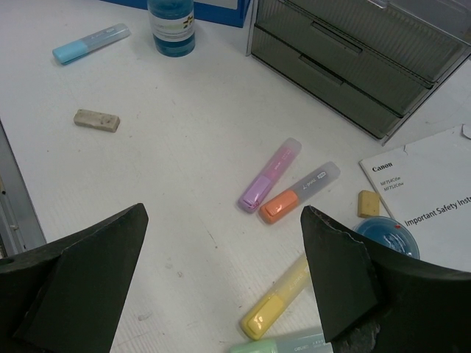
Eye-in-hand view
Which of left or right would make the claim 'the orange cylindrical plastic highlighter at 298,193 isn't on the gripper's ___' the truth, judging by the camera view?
left
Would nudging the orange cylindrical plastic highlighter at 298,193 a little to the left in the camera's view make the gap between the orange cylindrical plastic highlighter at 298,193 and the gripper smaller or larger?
smaller
